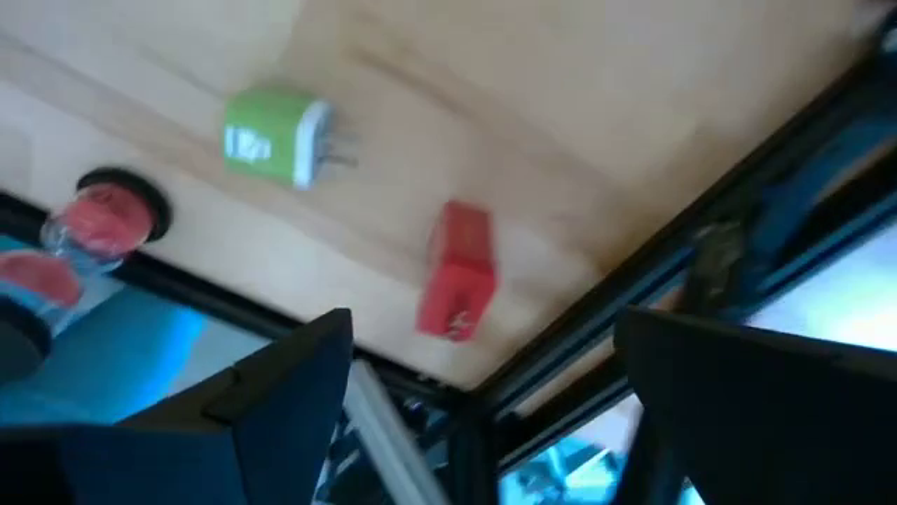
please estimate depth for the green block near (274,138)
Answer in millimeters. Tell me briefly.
Roughly 188 mm.
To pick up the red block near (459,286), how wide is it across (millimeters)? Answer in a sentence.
I'd put it at 31 mm.
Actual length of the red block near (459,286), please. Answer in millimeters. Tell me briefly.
close to 70 mm
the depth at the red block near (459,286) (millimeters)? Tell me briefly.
Approximately 212 mm.
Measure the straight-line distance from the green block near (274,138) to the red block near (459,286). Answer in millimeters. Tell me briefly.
103 mm
